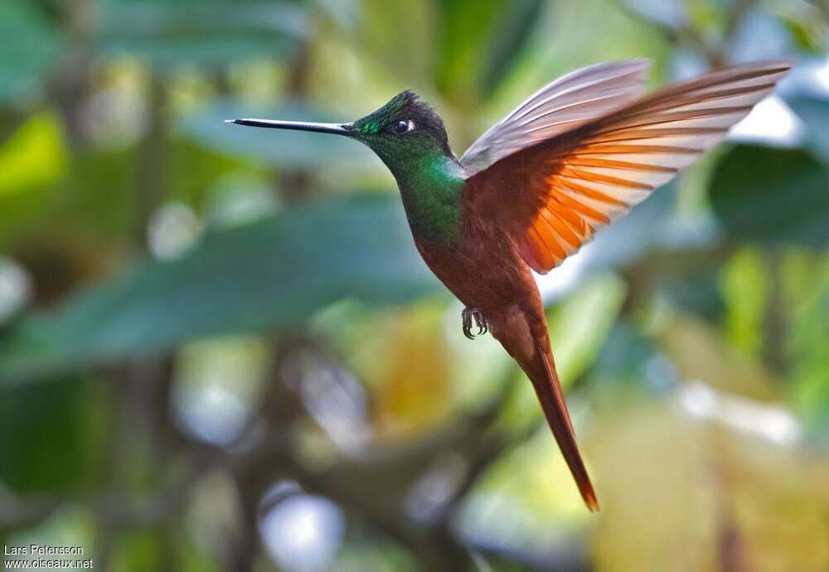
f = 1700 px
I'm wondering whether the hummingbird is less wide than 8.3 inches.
yep
